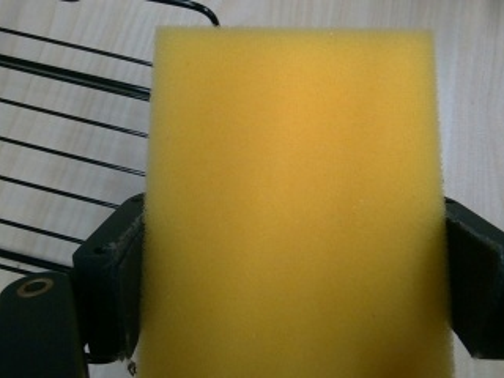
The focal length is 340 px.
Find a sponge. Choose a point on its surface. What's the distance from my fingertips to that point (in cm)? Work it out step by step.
Where the fingertips would meet: pixel (286, 211), depth ≈ 11.4 cm
Sponge: pixel (293, 205), depth ≈ 7.4 cm
Forward = object depth - fingertip depth = 7.4 - 11.4 = -4.0 cm
Right of the fingertips ≈ -0.2 cm
Down from the fingertips ≈ -0.4 cm
Straight-line distance = sqrt(forward^2 + right^2 + down^2) = sqrt((-4.0)^2 + (-0.2)^2 + (-0.4)^2) = 4.0 cm
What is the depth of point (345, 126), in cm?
7.5
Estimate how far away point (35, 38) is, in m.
0.204
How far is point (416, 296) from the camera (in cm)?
7.4
